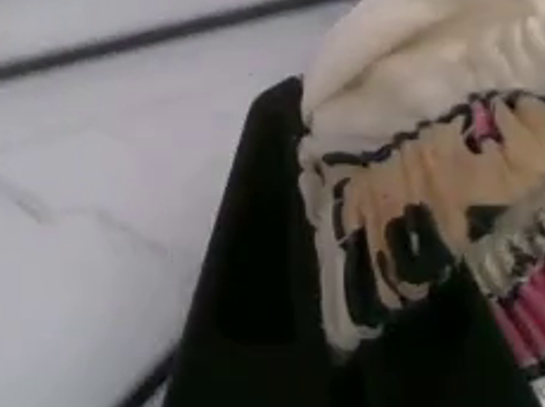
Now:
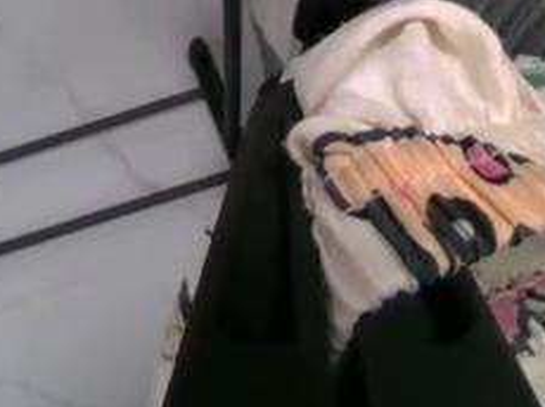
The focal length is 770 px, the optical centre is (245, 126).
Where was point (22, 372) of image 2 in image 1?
[104, 201]
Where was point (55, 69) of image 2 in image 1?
out of view
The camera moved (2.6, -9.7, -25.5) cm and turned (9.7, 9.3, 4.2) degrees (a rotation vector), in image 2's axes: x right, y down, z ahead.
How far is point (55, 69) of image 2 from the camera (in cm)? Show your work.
Same point in image 1: out of view, so can't triangulate
Depth by eye ≈ 133.3 cm
